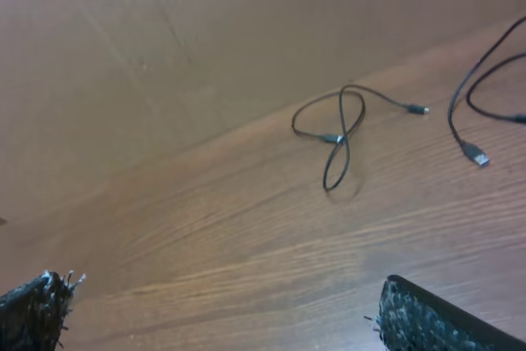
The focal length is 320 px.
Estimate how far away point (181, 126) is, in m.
0.78
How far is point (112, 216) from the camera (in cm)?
75.6
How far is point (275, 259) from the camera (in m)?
0.47
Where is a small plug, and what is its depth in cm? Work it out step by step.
Location: (471, 151)
Edge pixels: (463, 144), (487, 164)
Apparent size = √((487 - 463)² + (164 - 144)²) = 31 px
True size ≈ 4.1 cm
Distance from the camera = focal length × true size / apparent size = 320 × 4.1 / 31 = 42.3 cm
